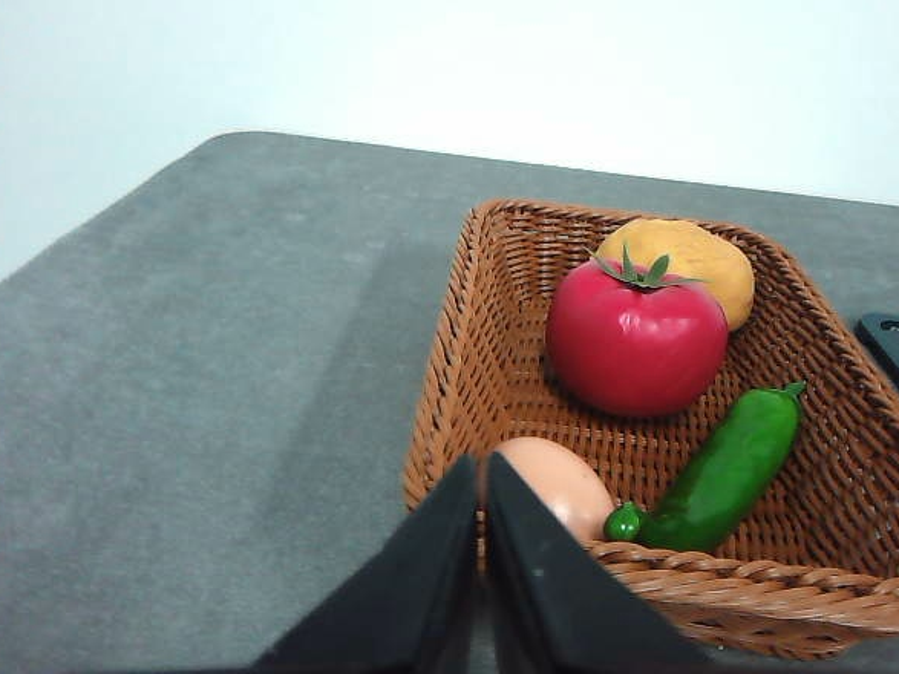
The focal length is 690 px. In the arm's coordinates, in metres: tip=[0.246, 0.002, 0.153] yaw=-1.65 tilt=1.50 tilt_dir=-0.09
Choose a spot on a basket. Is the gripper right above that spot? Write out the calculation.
Basket: pixel (470, 340)
Spot straight below the gripper: below the picture
Offset right in the picture ≈ 0.001 m
Offset up in the picture ≈ 0.181 m
Picture right, in the arm's axes = (cos(yaw), sin(yaw)) = (cos(-1.65), sin(-1.65)) = (-0.079, -0.997)
Picture up, in the arm's axes = (-sin(yaw), cos(yaw)) = (0.997, -0.079)
Move = offset right × picture right + offset up × picture up = 0.001 × (-0.079, -0.997) + 0.181 × (0.997, -0.079) = (0.180, -0.015) m
New position = tip + move = (0.246, 0.002) + (0.180, -0.015) = (0.426, -0.013) m
Length of the move = √(0.180² + (-0.015)²) = 0.181 m
Lined up (within 0.02 m)? 0.181 ≥ 0.02, so no
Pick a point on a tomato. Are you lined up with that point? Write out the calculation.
Tomato: pixel (637, 337)
Spot straight below the gripper: below the picture
Offset right in the picture ≈ 0.074 m
Offset up in the picture ≈ 0.175 m
Picture right, in the arm's axes = (cos(yaw), sin(yaw)) = (cos(-1.65), sin(-1.65)) = (-0.079, -0.997)
Picture up, in the arm's axes = (-sin(yaw), cos(yaw)) = (0.997, -0.079)
Move = offset right × picture right + offset up × picture up = 0.074 × (-0.079, -0.997) + 0.175 × (0.997, -0.079) = (0.169, -0.088) m
New position = tip + move = (0.246, 0.002) + (0.169, -0.088) = (0.415, -0.086) m
Length of the move = √(0.169² + (-0.088)²) = 0.191 m
Lined up (within 0.02 m)? 0.191 ≥ 0.02, so no
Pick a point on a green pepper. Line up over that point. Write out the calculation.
Green pepper: pixel (723, 467)
Spot straight below the gripper: below the picture
Offset right in the picture ≈ 0.107 m
Offset up in the picture ≈ 0.133 m
Picture right, in the arm's axes = (cos(yaw), sin(yaw)) = (cos(-1.65), sin(-1.65)) = (-0.079, -0.997)
Picture up, in the arm's axes = (-sin(yaw), cos(yaw)) = (0.997, -0.079)
Move = offset right × picture right + offset up × picture up = 0.107 × (-0.079, -0.997) + 0.133 × (0.997, -0.079) = (0.124, -0.117) m
New position = tip + move = (0.246, 0.002) + (0.124, -0.117) = (0.370, -0.115) m
Length of the move = √(0.124² + (-0.117)²) = 0.170 m
Lined up already (within 0.02 m)? 0.170 ≥ 0.02, so no
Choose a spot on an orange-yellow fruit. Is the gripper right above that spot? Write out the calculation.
Orange-yellow fruit: pixel (685, 264)
Spot straight below the gripper: below the picture
Offset right in the picture ≈ 0.117 m
Offset up in the picture ≈ 0.261 m
Picture right, in the arm's axes = (cos(yaw), sin(yaw)) = (cos(-1.65), sin(-1.65)) = (-0.079, -0.997)
Picture up, in the arm's axes = (-sin(yaw), cos(yaw)) = (0.997, -0.079)
Move = offset right × picture right + offset up × picture up = 0.117 × (-0.079, -0.997) + 0.261 × (0.997, -0.079) = (0.251, -0.137) m
New position = tip + move = (0.246, 0.002) + (0.251, -0.137) = (0.497, -0.135) m
Length of the move = √(0.251² + (-0.137)²) = 0.286 m
Lined up (within 0.02 m)? 0.286 ≥ 0.02, so no
